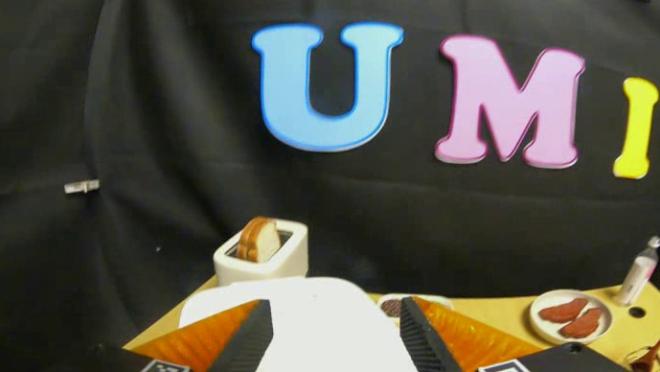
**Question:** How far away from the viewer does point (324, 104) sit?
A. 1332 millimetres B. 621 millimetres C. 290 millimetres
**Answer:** B

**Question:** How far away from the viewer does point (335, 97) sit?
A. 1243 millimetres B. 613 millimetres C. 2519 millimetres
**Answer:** B

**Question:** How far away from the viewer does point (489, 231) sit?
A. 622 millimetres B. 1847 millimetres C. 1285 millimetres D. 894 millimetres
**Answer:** A

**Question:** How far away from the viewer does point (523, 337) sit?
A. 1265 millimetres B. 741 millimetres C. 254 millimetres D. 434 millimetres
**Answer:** D

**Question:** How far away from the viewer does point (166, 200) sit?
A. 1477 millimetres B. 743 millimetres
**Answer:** B

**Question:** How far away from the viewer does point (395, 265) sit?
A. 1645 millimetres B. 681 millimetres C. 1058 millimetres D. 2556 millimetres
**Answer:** B

